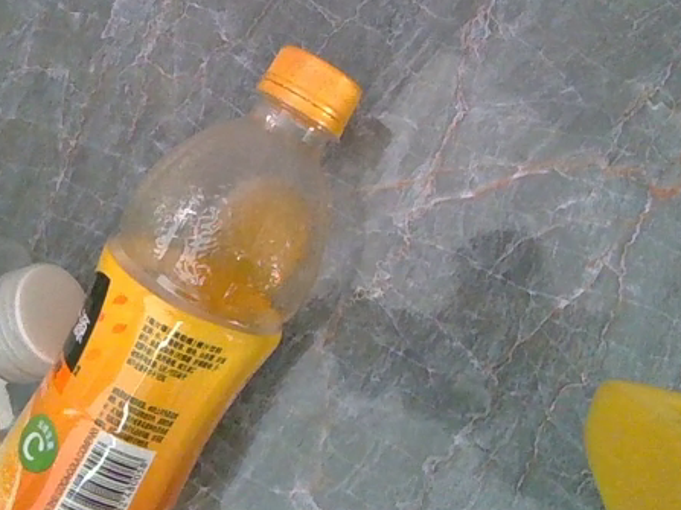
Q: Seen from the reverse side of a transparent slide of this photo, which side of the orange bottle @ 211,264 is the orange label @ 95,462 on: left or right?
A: right
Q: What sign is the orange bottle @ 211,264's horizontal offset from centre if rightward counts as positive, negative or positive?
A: negative
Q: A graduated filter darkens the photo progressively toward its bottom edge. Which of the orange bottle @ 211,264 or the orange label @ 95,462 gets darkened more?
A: the orange label
